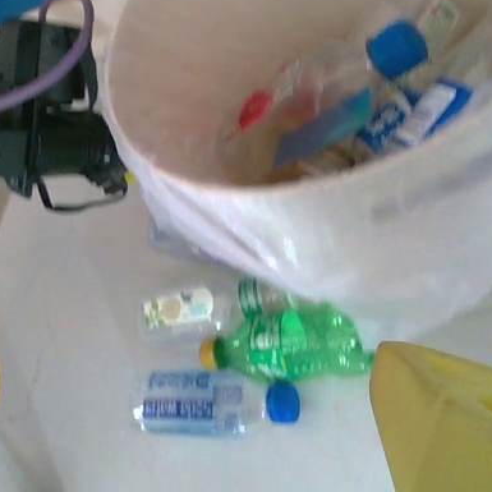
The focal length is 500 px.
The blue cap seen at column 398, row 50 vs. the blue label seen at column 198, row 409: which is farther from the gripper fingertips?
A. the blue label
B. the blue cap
A
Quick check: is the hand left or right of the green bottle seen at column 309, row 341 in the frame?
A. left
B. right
A
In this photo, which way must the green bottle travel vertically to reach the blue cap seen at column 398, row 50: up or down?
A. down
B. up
B
